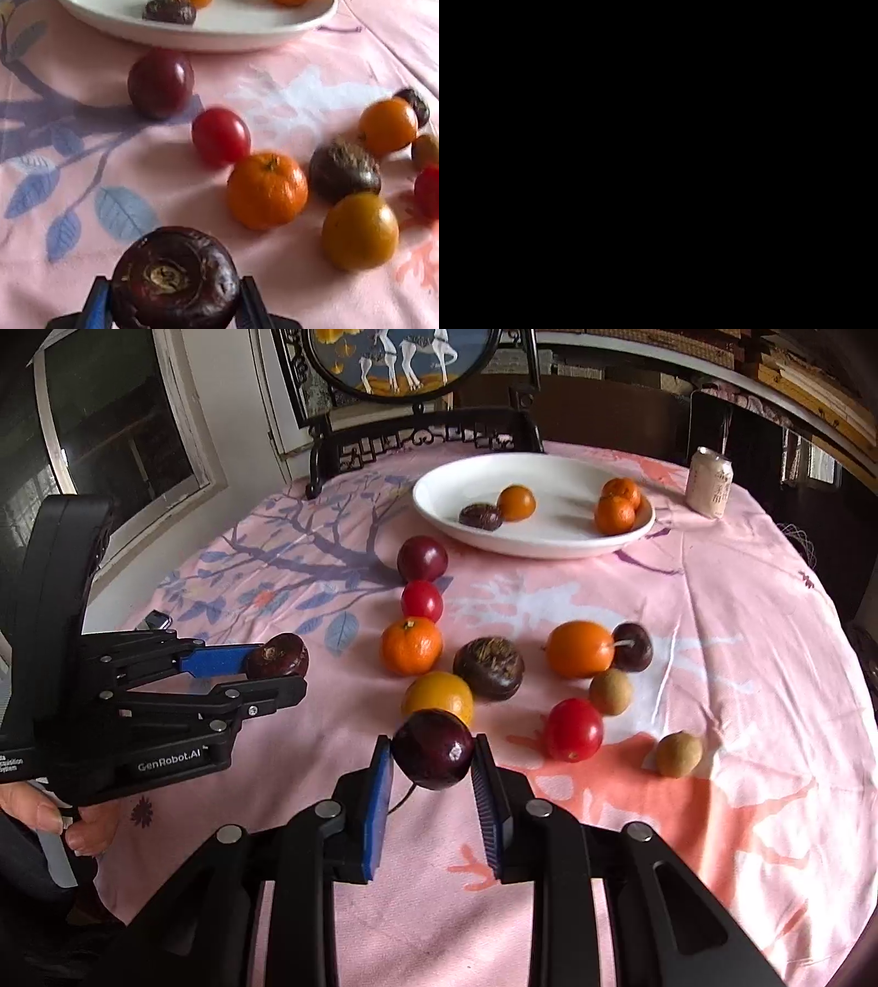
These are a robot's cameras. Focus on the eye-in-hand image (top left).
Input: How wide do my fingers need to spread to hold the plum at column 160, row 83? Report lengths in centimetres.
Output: Approx. 3.8 cm.
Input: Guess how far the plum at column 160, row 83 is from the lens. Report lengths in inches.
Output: Approx. 8.2 in.
